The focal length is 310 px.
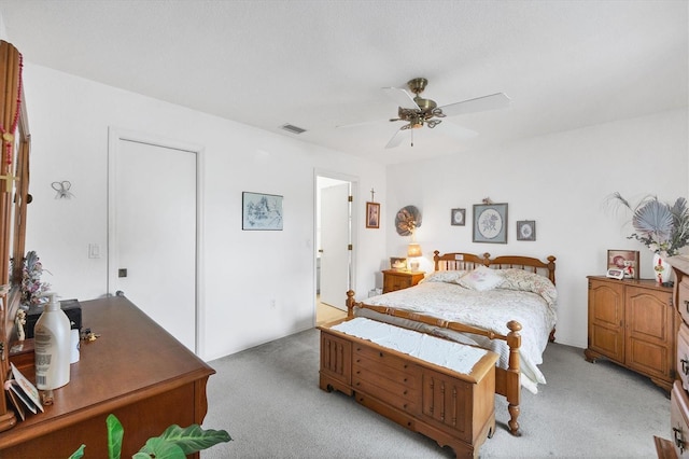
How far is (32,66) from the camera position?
224 cm

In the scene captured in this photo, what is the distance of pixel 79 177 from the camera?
8.03 ft

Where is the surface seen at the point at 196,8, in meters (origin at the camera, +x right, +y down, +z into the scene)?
(-0.80, -1.19, 1.68)

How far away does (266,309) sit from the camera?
3.73 meters

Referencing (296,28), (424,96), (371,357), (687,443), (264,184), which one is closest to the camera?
(687,443)

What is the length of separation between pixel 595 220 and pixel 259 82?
150 inches

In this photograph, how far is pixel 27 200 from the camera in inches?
79.2

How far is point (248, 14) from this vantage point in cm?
173

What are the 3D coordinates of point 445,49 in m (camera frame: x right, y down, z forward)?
(0.65, -1.16, 2.02)

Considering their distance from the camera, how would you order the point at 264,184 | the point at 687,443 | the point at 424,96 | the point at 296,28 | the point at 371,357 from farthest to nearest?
1. the point at 264,184
2. the point at 424,96
3. the point at 371,357
4. the point at 296,28
5. the point at 687,443

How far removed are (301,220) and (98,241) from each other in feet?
7.02

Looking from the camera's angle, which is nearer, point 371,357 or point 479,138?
point 371,357

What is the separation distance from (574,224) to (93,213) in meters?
4.86

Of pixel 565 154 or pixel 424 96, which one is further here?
pixel 565 154

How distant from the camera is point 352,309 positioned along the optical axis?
309cm

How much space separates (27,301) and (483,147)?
4.76 m

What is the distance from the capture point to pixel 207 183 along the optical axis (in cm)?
319

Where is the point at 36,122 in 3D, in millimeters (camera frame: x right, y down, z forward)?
(-2239, -778, 2268)

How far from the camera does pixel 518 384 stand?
209 centimetres

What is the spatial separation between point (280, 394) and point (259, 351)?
0.97 meters

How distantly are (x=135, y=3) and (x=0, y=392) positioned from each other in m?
1.84

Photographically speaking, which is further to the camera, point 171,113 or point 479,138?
point 479,138

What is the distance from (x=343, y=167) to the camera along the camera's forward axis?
15.3 ft
